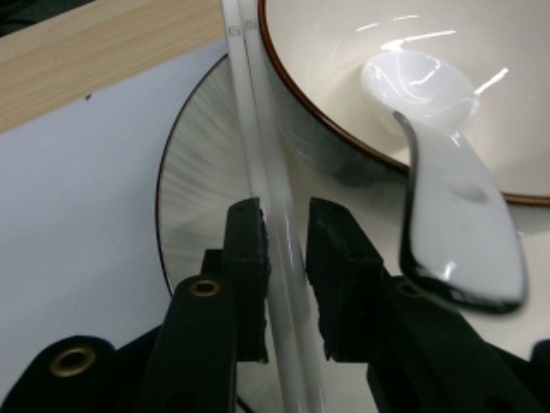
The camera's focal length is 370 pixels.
which one is more distant the spot at pixel (270,162) or the spot at pixel (217,129)
=> The spot at pixel (217,129)
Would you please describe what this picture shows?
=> A black gripper is positioned around a pair of thin white rods resting on a plate, beside a brown-rimmed bowl with a white spoon in it.
Which one is closer up, the spot at pixel (189,384) or the thin white chopstick-like rod located at (262,172)?
=> The spot at pixel (189,384)
what is distance of the brown-rimmed white bowl located at (542,110) to the camera
Round it.
=> 13 centimeters
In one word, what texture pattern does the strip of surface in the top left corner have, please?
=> Woodgrain
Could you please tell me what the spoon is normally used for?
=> Eating or serving soup
Work out how far the thin white chopstick-like rod located at (262,172) is from the spot at pixel (217,129). Round it.
=> 5 centimeters
